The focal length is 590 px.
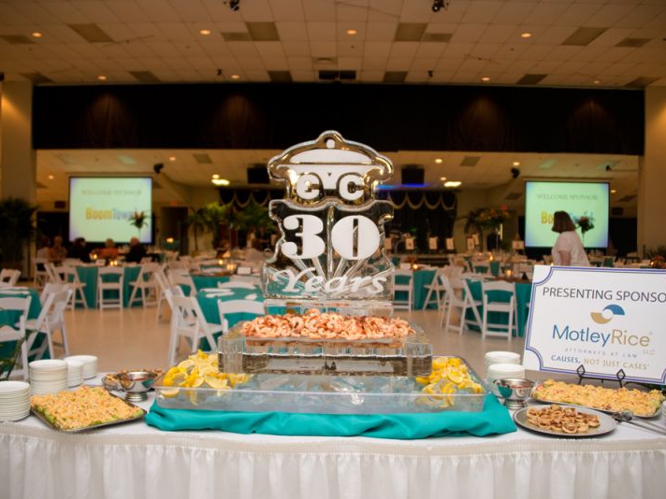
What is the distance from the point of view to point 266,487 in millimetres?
1761

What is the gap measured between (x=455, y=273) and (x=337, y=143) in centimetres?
695

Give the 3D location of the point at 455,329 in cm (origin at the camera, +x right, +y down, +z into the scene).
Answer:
(161, 106, 776)

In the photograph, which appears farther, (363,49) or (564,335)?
(363,49)

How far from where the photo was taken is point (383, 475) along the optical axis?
1743mm

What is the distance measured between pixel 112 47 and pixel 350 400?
34.2ft

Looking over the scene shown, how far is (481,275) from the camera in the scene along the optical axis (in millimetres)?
8377

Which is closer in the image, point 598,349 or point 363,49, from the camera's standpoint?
point 598,349

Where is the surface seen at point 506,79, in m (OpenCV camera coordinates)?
(3.65, -3.57, 12.35)

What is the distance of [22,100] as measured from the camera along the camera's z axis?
42.6 ft

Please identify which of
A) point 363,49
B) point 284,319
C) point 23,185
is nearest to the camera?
point 284,319

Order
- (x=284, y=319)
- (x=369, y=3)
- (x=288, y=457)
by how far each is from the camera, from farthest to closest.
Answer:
1. (x=369, y=3)
2. (x=284, y=319)
3. (x=288, y=457)

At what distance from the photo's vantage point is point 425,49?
10.5m

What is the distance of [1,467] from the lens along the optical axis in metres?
1.87

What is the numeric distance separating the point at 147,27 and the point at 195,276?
4285 mm

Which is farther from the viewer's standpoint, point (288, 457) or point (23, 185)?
point (23, 185)

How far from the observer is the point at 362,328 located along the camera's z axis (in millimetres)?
2003

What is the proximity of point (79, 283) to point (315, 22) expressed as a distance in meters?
5.71

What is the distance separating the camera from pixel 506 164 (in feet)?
54.1

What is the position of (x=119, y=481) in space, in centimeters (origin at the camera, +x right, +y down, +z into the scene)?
(-65, 71, 181)

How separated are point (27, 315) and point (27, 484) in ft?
12.5

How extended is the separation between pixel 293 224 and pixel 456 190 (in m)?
19.6

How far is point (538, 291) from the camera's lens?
227 cm
